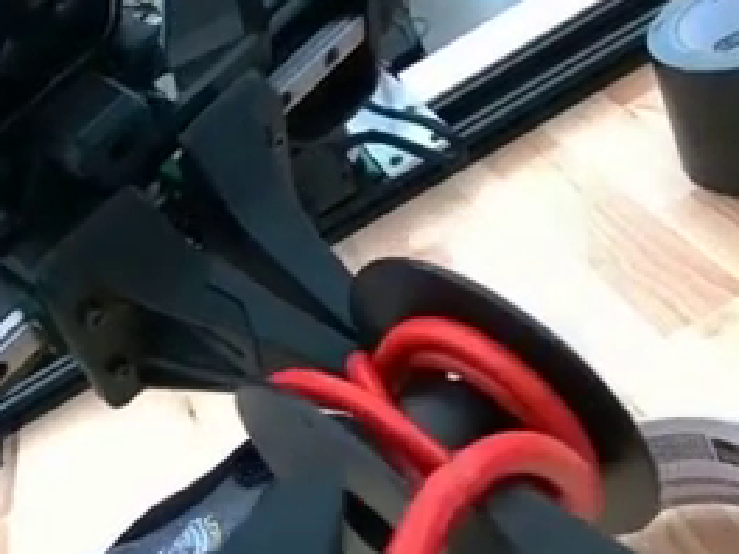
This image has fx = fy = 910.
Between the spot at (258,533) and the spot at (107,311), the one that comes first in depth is the spot at (258,533).
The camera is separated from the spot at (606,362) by 41 cm.
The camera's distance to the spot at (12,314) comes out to 20 cm.
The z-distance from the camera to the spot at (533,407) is 15 cm.
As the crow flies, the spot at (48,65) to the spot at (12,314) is 6 cm.
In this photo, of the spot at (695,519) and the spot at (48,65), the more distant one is the spot at (695,519).
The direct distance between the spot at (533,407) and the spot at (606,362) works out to 28 cm.
